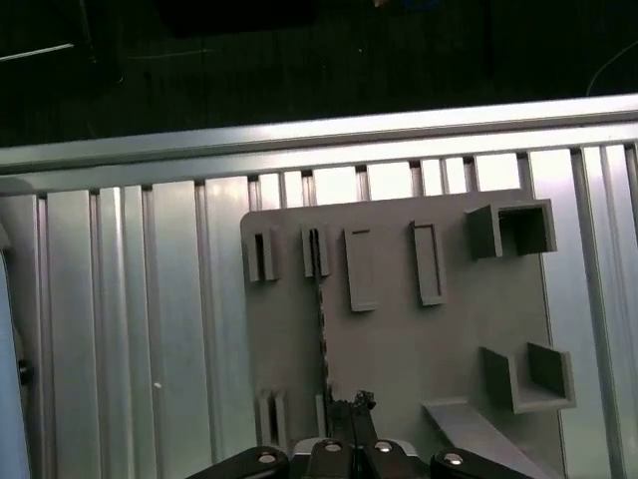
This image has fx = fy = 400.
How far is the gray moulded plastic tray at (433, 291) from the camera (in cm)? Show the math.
Physical size ~ 20.7 cm
Edges: (252, 356), (548, 330)
Apparent size = sqrt((548 - 252)**2 + (356 - 330)**2) = 297 px
Distance from the camera = focal length * physical size / apparent size = 400 * 20.7 / 297 = 27.9 cm
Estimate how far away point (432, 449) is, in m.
0.270
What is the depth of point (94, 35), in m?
1.143
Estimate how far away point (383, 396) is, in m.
0.272
